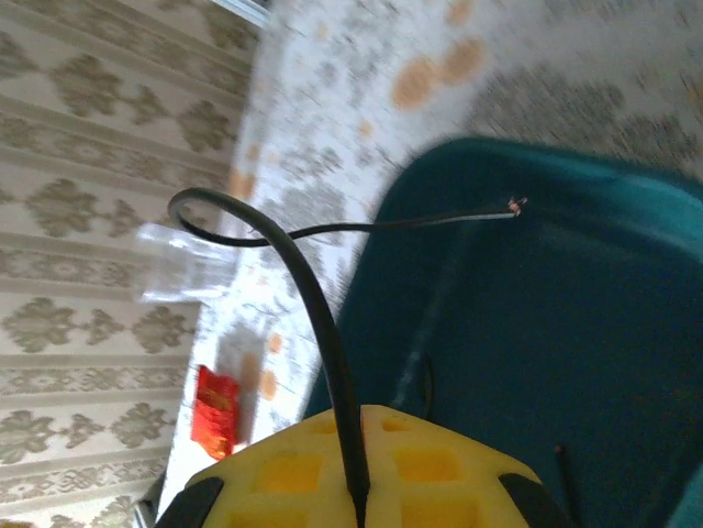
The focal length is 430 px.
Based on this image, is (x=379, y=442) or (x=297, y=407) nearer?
(x=379, y=442)

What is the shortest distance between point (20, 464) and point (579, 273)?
25.63 inches

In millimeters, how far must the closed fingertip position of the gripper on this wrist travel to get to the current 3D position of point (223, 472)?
36

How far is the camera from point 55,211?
0.49 metres

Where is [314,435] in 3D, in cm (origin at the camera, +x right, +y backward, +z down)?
(-0.7, -7.6, 3.1)

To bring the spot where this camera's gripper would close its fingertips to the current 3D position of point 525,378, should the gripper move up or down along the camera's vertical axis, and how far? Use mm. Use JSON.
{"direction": "down", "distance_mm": 22}

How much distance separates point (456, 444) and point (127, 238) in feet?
1.84

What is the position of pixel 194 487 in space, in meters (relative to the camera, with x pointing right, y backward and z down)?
(-0.023, -0.061, 0.032)

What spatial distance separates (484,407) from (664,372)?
8.6 centimetres

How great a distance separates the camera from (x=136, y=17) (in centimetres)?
49.5

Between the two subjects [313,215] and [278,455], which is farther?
[313,215]

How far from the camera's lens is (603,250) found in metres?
0.20

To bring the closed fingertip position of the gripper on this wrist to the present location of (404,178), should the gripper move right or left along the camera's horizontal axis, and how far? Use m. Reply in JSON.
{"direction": "right", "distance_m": 0.023}

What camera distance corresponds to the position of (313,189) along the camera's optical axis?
1.265ft

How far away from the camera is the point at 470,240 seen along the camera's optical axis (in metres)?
0.25

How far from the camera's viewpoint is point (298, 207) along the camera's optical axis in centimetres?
40.1

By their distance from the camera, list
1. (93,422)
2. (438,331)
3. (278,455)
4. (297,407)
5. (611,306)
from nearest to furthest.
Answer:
(278,455) → (611,306) → (438,331) → (297,407) → (93,422)

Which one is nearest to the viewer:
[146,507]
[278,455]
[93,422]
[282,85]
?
[278,455]

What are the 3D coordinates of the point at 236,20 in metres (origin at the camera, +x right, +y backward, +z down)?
(-0.157, -0.565, -0.323)

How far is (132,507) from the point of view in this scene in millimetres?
618

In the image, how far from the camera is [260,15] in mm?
570

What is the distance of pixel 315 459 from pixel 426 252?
18.6cm

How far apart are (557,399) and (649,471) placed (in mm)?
43

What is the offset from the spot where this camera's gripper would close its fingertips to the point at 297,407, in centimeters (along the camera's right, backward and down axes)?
(-5.0, -26.8, 8.6)

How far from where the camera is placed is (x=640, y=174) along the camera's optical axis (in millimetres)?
133

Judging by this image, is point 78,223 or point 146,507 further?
point 146,507

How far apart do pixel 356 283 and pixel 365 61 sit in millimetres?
218
